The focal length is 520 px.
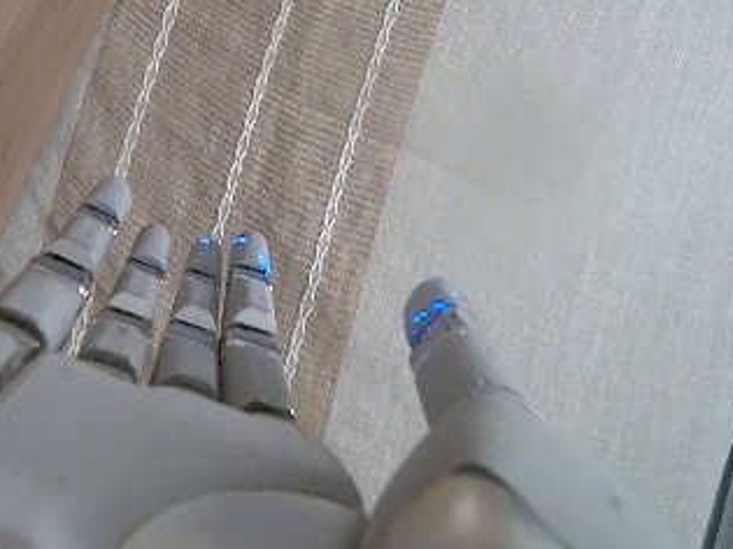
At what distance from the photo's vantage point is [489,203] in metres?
0.60

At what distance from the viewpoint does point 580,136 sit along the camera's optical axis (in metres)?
0.64

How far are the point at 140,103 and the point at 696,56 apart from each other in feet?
2.05

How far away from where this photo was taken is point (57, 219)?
0.42 metres

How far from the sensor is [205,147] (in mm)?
480

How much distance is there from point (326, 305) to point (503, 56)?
31.3 centimetres

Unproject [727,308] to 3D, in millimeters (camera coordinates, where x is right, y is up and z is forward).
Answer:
(393, -34, 716)

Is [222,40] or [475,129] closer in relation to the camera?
[222,40]

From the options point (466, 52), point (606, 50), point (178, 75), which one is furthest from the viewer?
point (606, 50)

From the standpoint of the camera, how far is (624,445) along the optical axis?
670 mm

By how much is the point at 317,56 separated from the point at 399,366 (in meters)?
0.30

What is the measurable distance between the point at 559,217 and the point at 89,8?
1.702 ft

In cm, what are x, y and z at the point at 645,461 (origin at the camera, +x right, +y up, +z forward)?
(29.6, -19.2, 67.9)

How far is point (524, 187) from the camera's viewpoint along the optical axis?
0.62 metres

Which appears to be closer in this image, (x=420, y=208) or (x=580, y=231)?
(x=420, y=208)

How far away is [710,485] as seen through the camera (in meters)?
0.71

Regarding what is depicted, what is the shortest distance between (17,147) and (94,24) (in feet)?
0.42

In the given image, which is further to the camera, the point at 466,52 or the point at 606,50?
the point at 606,50

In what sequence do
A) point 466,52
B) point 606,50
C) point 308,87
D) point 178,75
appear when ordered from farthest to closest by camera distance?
point 606,50 > point 466,52 > point 308,87 > point 178,75

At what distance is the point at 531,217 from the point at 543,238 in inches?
0.99

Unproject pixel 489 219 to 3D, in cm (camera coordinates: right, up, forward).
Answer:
(12.2, 5.5, 60.2)

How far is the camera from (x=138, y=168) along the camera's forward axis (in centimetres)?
45.5

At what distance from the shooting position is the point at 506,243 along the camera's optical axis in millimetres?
610
